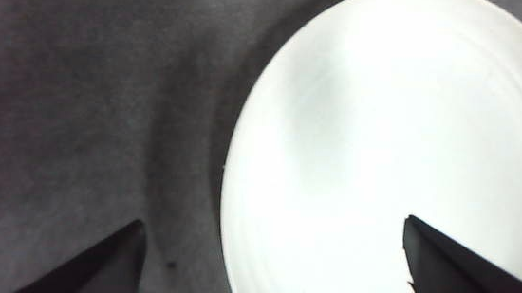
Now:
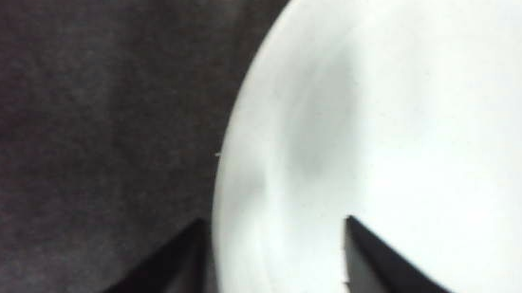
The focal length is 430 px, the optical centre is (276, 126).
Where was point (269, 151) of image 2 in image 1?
[259, 160]
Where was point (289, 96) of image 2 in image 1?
[273, 123]
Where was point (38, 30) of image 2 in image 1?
[107, 81]
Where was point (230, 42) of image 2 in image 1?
[233, 88]
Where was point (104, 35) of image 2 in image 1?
[149, 84]
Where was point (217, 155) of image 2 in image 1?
[224, 166]
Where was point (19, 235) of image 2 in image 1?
[87, 220]
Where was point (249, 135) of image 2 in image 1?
[245, 147]
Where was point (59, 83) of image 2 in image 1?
[119, 116]
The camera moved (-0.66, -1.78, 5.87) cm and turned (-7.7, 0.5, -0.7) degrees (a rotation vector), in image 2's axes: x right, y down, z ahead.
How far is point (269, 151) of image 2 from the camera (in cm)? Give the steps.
Match in image 1: (259, 160)
Lens distortion: small
With the camera's turn undone = (259, 160) rotated by (7.7, -0.5, 0.7) degrees = (255, 102)
Shift in y = 102 - 151 = -49 px
Pixels from centre = 102 - 126 = -24 px
Depth = (focal length × move down - pixels from centre × move ahead) / shift = (430 × (-1.78) - (-24) × 5.87) / (-49) = (-765.4 - (-140.88)) / (-49) = -624.52 / (-49) = 12.7 cm
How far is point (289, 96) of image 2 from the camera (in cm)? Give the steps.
Match in image 1: (273, 123)
Lens distortion: small
With the camera's turn undone = (273, 123) rotated by (7.7, -0.5, 0.7) degrees = (270, 65)
Shift in y = 65 - 96 = -31 px
Pixels from centre = 65 - 126 = -61 px
Depth = (focal length × move down - pixels from centre × move ahead) / shift = (430 × (-1.78) - (-61) × 5.87) / (-31) = (-765.4 - (-358.07)) / (-31) = -407.33 / (-31) = 13.1 cm
